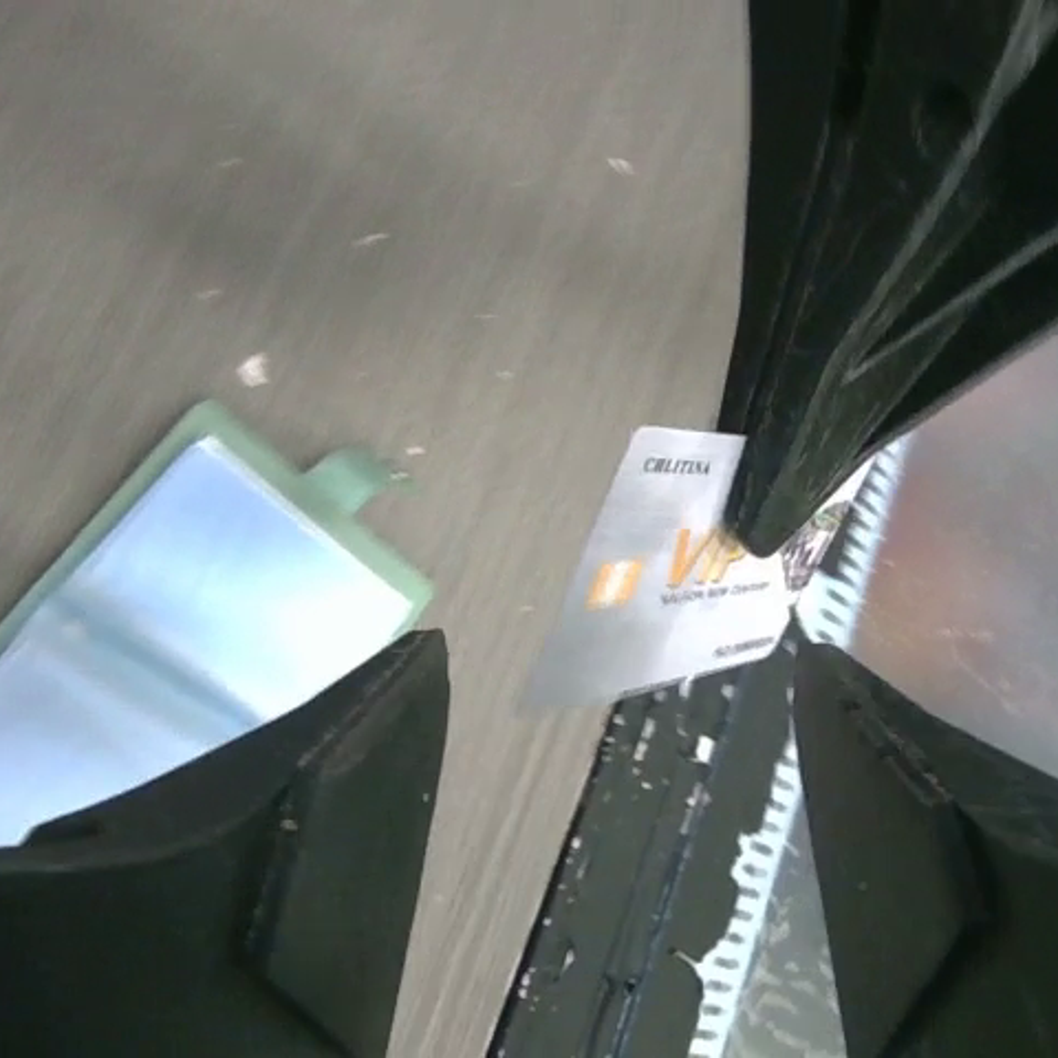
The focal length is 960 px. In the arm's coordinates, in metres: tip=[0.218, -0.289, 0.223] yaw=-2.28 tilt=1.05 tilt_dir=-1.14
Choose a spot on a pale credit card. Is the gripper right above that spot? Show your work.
Pale credit card: at (675, 605)
Going straight down, the gripper lands at: (578, 644)
Offset right in the image ≈ 0.023 m
Offset up in the image ≈ 0.005 m
Image right, in the arm's axes = (cos(yaw), sin(yaw)) = (cos(-2.28), sin(-2.28)) = (-0.651, -0.759)
Image up, in the arm's axes = (-sin(yaw), cos(yaw)) = (0.759, -0.651)
Move = offset right · image right + offset up · image up = 0.023 · (-0.651, -0.759) + 0.005 · (0.759, -0.651) = (-0.011, -0.021) m
New position = tip + move = (0.218, -0.289) + (-0.011, -0.021) = (0.207, -0.310) m
Length of the move = √((-0.011)² + (-0.021)²) = 0.024 m
Lined up (within 0.02 m)? 0.024 ≥ 0.02, so no
